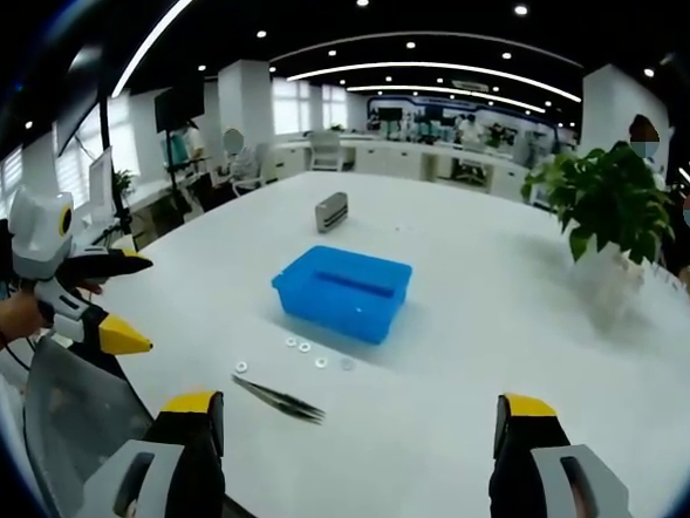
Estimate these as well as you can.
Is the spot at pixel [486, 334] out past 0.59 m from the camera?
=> No.
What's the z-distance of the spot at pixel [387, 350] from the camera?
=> About 0.287 m from the camera.
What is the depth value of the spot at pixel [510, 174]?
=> Close to 2.018 m.
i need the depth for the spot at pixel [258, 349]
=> About 0.292 m.
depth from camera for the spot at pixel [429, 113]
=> Close to 4.571 m.
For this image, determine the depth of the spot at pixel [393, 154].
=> Roughly 2.568 m from the viewpoint.
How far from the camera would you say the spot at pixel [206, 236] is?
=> It's about 0.616 m away.
